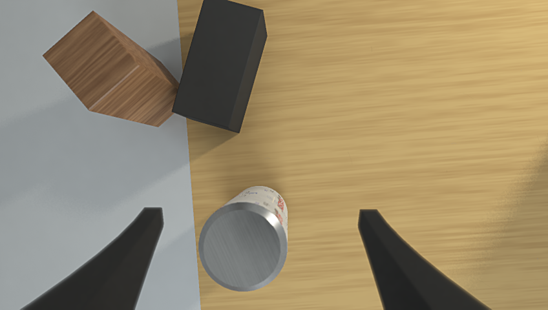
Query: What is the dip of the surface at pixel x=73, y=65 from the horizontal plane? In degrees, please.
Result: 0
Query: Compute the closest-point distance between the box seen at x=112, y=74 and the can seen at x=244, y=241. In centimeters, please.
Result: 9.9
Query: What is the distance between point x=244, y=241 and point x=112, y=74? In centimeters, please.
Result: 13.1
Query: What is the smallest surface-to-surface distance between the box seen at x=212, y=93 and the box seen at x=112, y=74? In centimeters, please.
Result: 0.6
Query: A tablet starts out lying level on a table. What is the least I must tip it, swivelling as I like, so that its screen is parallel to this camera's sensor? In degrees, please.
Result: 2
